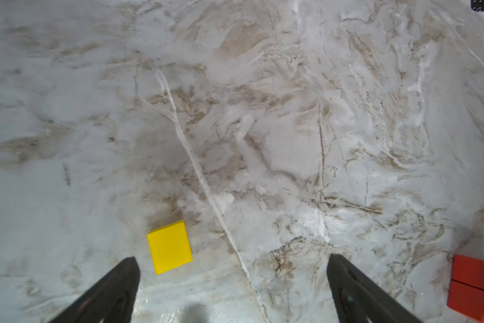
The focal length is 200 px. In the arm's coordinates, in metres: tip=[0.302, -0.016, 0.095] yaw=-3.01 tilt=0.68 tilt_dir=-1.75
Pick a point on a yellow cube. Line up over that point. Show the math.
Yellow cube: pixel (169, 247)
Spot straight below the gripper: (208, 235)
Offset right in the image ~ -0.034 m
Offset up in the image ~ -0.005 m
Image right, in the arm's axes = (cos(yaw), sin(yaw)) = (cos(-3.01), sin(-3.01)) = (-0.991, -0.131)
Image up, in the arm's axes = (-sin(yaw), cos(yaw)) = (0.131, -0.991)
Move = offset right * image right + offset up * image up = -0.034 * (-0.991, -0.131) + (-0.005) * (0.131, -0.991) = (0.033, 0.009) m
Target = tip + move = (0.302, -0.016) + (0.033, 0.009) = (0.335, -0.007) m
Length of the move = sqrt(0.033**2 + 0.009**2) = 0.034 m
Lined up already (within 0.02 m)? 0.034 >= 0.02, so no
